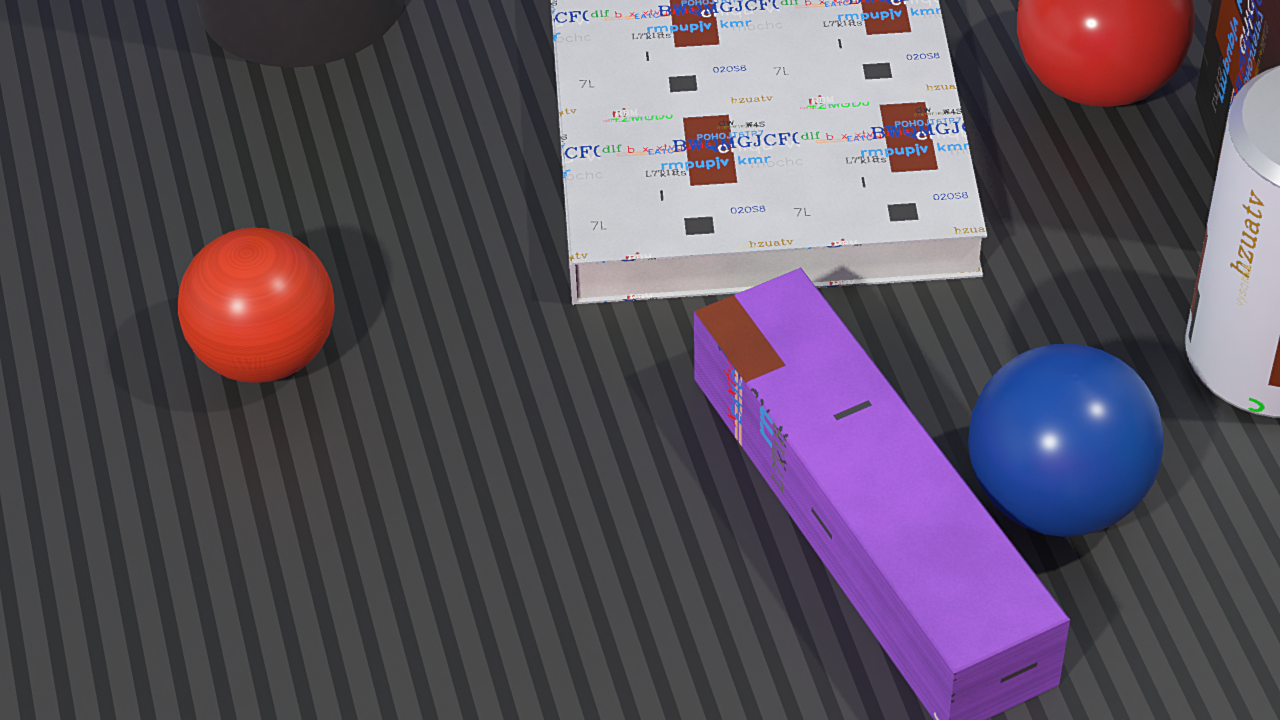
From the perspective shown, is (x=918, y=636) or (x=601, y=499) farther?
(x=601, y=499)

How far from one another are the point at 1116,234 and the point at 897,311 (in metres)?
0.094

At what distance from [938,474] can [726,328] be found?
0.097m

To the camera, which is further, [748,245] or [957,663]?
[748,245]

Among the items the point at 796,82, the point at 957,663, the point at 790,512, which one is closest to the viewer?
the point at 957,663

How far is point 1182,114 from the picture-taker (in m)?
1.098

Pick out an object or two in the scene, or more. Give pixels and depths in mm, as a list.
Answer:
- box (879,501): 926 mm

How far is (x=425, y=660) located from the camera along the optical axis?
3.072 feet

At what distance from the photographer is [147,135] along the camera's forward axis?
110.4 centimetres

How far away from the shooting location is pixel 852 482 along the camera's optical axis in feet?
3.056

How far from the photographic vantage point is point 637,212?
3.407ft

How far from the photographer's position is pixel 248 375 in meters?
0.993

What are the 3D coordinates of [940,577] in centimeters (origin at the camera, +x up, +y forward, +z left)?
(-7.2, 90.5, -9.9)

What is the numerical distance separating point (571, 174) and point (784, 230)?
0.086 m

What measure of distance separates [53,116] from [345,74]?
119 millimetres

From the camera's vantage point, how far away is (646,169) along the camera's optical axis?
1053 millimetres

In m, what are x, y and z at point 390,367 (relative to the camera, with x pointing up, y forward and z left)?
(-0.003, 1.022, 0.093)

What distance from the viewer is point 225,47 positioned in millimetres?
1134
